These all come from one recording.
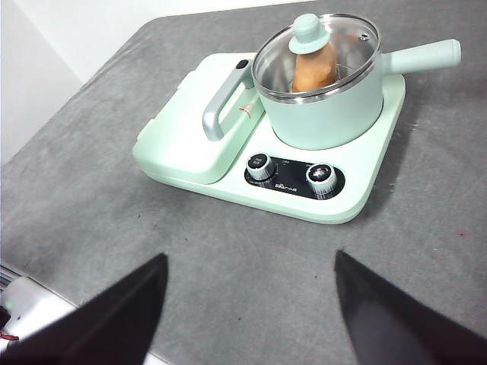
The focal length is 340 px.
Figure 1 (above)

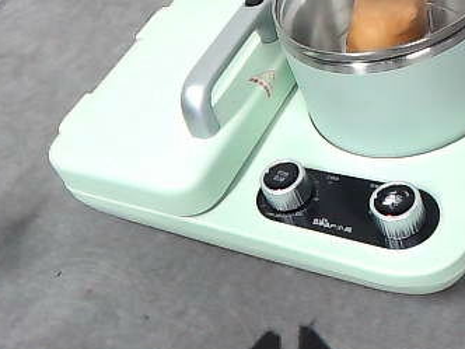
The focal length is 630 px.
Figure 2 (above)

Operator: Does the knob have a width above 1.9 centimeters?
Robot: yes
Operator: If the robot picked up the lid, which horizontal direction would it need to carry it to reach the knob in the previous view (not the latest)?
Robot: left
